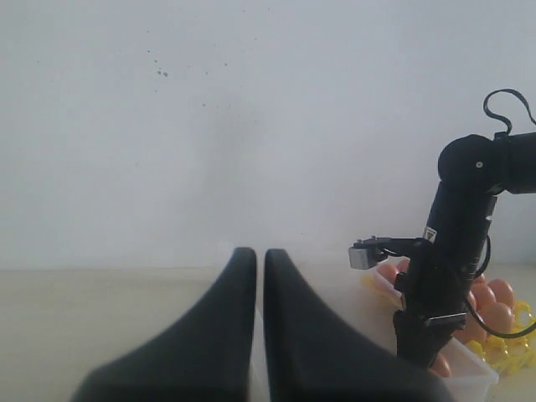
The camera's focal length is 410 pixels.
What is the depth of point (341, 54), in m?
0.629
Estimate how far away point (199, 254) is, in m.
0.672
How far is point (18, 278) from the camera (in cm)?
59.9
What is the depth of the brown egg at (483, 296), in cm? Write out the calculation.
Real size ≈ 3.0 cm
Edge pixels: (479, 283), (486, 305)
Size in the image = √((486 - 479)² + (305 - 283)²) = 23 px
Depth = focal length × real size / size in the image = 410 × 3.0 / 23 = 53.5 cm
